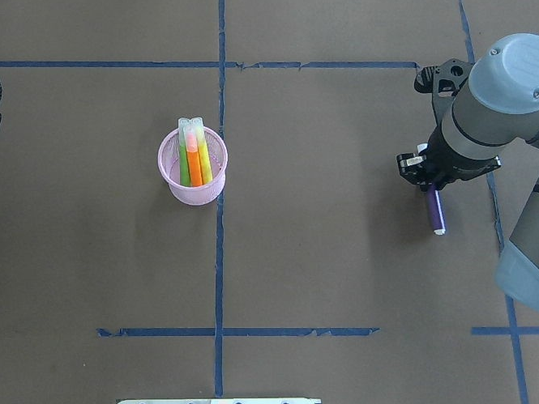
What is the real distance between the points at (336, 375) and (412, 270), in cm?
17.7
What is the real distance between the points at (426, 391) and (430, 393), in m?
0.006
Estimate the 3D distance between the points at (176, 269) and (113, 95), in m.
0.286
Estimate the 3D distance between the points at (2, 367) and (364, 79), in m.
0.657
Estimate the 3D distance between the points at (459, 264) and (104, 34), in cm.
63.9
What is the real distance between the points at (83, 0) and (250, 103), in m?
0.330
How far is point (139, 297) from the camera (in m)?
0.771
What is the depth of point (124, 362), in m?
0.742
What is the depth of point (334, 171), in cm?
83.8
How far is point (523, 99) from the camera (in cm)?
51.2
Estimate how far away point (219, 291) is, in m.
0.776
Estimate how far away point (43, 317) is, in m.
0.761
